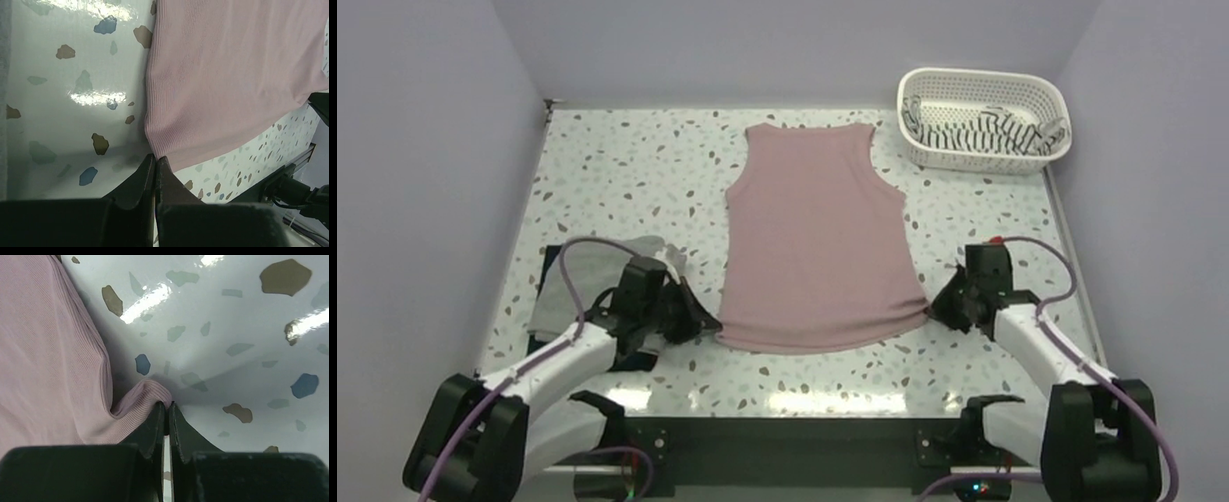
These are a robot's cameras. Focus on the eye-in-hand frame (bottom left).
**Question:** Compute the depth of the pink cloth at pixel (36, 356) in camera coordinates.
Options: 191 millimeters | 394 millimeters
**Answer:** 191 millimeters

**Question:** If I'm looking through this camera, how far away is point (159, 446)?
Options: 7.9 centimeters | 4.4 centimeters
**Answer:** 7.9 centimeters

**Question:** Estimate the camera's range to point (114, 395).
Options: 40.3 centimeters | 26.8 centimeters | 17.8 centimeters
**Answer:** 17.8 centimeters

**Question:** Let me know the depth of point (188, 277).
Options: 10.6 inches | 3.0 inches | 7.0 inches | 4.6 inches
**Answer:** 4.6 inches

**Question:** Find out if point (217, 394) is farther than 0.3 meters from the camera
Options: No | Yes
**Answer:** No

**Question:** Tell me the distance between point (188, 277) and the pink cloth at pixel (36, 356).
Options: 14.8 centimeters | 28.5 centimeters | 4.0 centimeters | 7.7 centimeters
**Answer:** 14.8 centimeters

